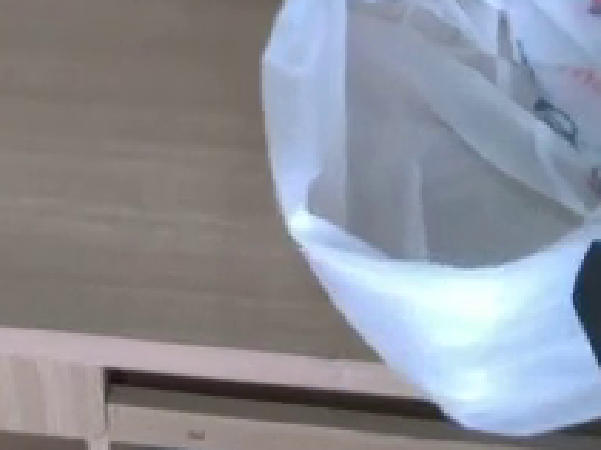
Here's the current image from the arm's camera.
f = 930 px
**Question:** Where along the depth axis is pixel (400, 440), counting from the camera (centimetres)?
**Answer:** approximately 56.5 cm

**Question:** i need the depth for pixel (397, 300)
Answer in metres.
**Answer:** approximately 0.396 m

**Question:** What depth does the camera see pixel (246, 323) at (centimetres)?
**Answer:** approximately 47.3 cm

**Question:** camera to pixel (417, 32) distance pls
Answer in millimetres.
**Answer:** approximately 615 mm

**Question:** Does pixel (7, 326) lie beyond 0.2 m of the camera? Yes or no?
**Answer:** yes

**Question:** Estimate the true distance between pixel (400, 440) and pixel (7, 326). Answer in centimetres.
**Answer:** approximately 24.6 cm

